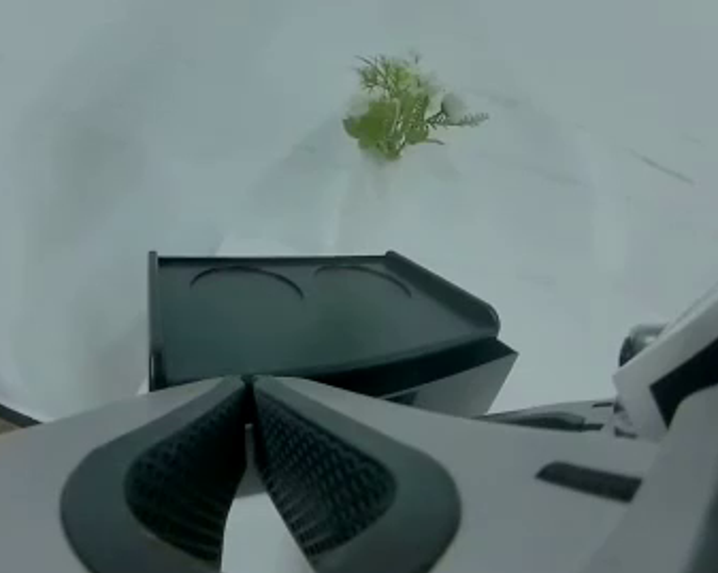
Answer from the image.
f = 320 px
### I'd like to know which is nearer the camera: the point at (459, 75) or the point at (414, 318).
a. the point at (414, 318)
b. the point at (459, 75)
a. the point at (414, 318)

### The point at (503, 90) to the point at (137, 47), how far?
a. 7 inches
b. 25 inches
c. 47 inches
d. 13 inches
b. 25 inches

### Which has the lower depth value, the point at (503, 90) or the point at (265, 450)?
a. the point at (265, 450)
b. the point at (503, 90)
a. the point at (265, 450)

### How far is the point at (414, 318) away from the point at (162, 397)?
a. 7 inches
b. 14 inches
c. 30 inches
a. 7 inches

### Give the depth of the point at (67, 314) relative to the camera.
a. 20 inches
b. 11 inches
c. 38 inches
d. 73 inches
a. 20 inches

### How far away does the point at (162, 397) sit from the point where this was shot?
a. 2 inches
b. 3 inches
b. 3 inches

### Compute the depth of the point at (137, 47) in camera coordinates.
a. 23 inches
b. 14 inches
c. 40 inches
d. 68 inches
b. 14 inches

